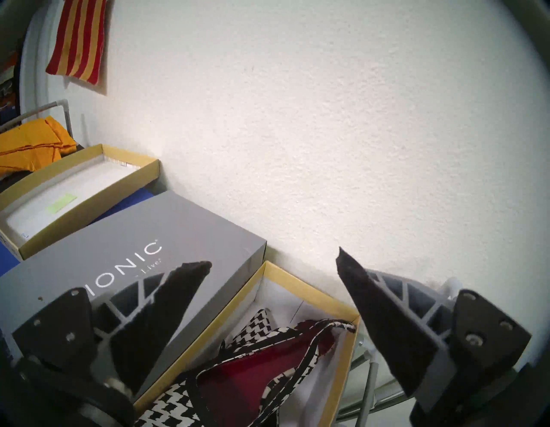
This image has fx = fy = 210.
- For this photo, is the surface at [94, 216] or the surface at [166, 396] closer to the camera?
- the surface at [166, 396]
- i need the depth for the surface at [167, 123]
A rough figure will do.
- about 13 inches
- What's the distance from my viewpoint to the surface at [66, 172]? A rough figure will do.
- about 13 inches
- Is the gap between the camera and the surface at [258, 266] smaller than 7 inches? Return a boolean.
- false
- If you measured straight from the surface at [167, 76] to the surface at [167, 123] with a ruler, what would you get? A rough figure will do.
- about 3 inches
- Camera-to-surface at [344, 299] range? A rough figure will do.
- about 13 inches
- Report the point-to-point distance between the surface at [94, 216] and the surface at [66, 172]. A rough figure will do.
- about 6 inches
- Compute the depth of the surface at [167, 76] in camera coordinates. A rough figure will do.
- about 12 inches
